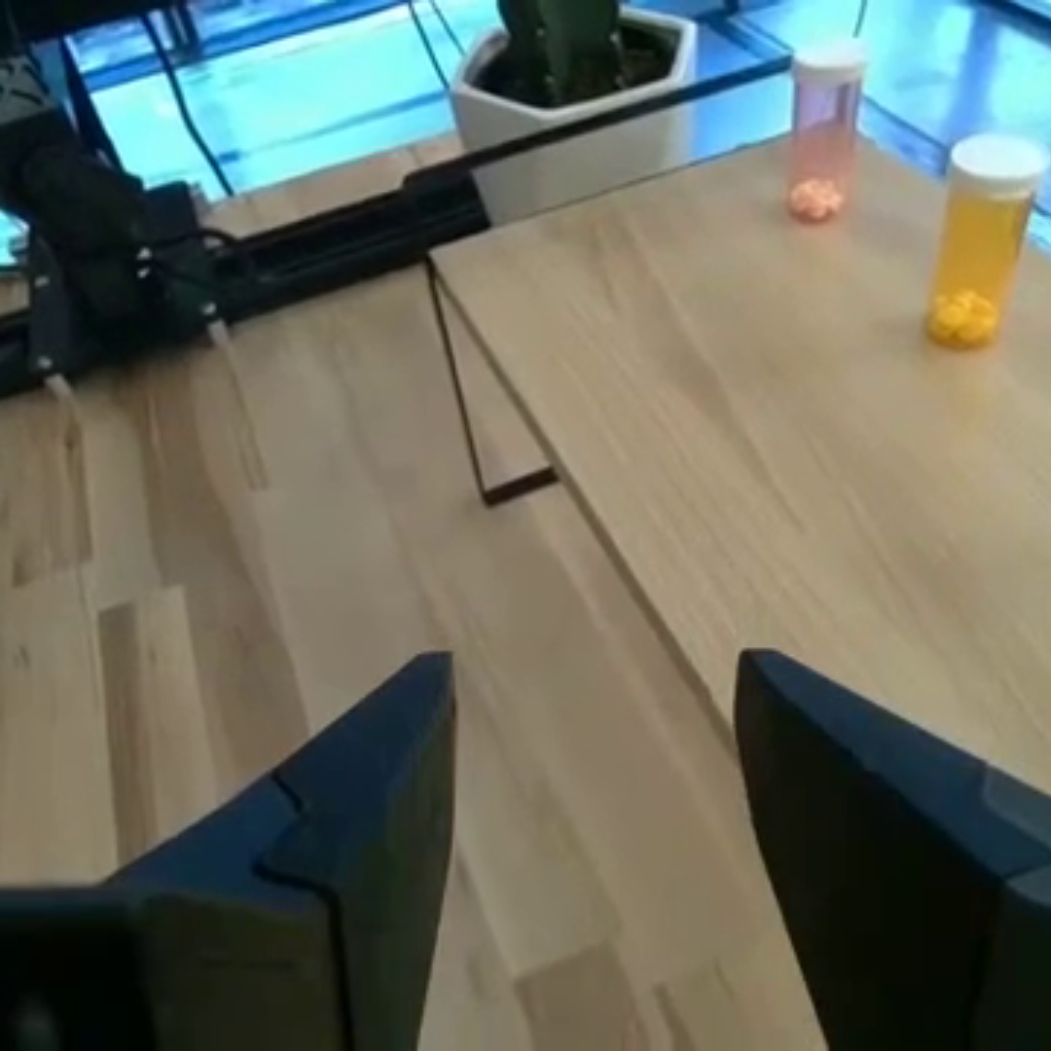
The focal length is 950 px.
length the yellow bottle at (999, 162) please
(in cm)

6.4

The yellow bottle at (999, 162): how wide, in cm?

2.5

